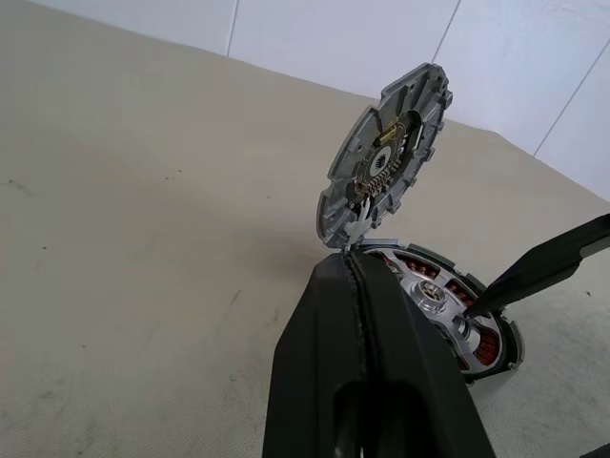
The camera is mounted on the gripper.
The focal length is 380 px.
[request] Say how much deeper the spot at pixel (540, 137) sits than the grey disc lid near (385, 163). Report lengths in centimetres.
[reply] 78.2
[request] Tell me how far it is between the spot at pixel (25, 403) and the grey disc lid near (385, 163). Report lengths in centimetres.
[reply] 16.1
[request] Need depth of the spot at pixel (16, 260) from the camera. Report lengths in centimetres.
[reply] 15.9
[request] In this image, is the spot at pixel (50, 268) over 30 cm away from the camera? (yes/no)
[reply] no
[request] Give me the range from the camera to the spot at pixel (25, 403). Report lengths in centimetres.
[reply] 11.5
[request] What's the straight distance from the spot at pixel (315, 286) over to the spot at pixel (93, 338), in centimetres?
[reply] 10.9
